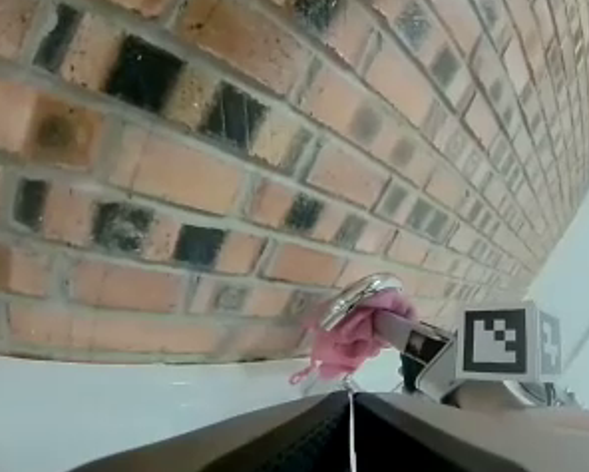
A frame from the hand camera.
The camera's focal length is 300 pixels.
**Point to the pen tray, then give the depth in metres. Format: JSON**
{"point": null, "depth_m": null}

